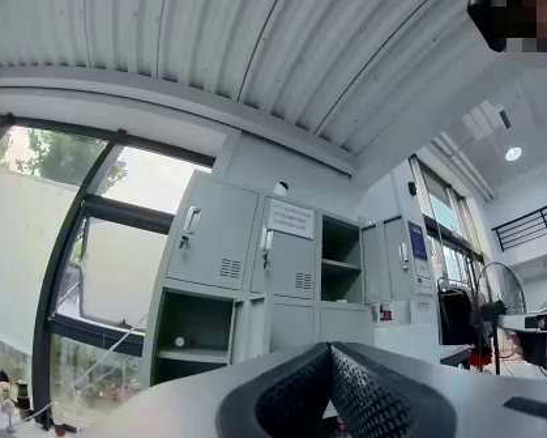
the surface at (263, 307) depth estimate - 45.9cm.
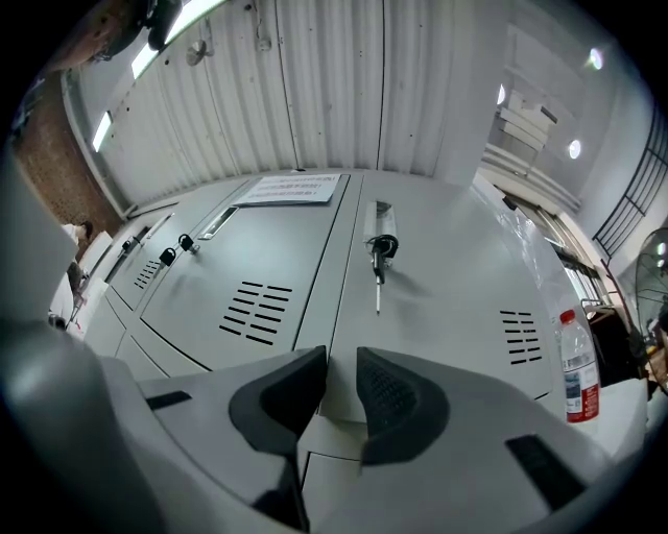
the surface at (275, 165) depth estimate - 132.8cm.
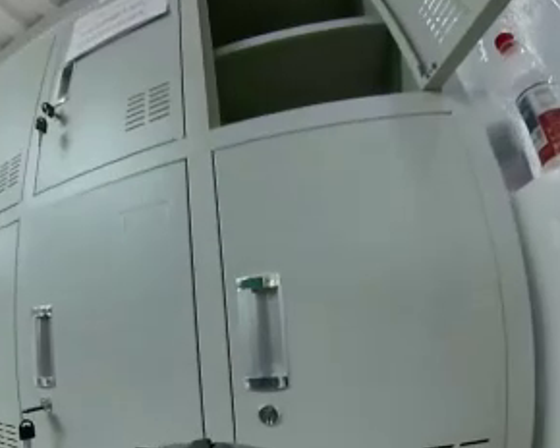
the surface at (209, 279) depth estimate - 27.9cm.
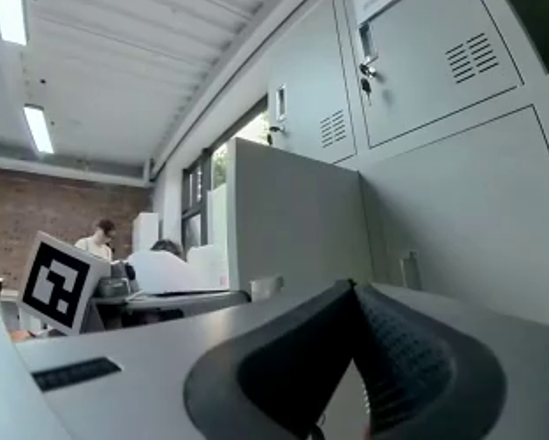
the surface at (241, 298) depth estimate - 25.1cm.
